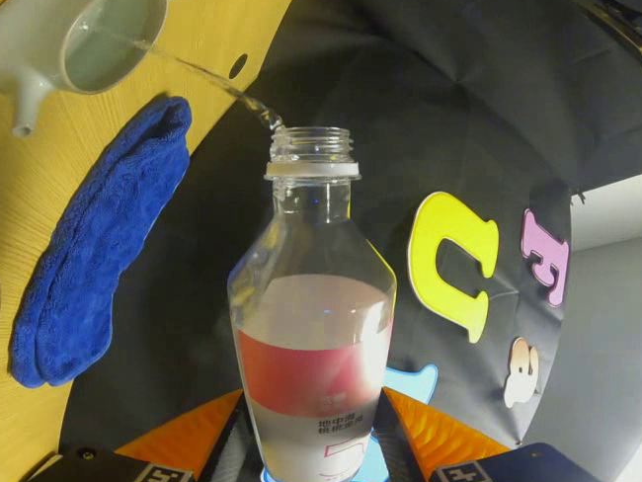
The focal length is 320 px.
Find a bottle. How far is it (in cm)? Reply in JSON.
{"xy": [310, 278], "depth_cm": 8.9}
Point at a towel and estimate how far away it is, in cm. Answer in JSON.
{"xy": [59, 337], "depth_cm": 22.0}
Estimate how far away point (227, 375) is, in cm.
46.0
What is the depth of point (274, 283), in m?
0.090
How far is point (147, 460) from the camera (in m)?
0.071
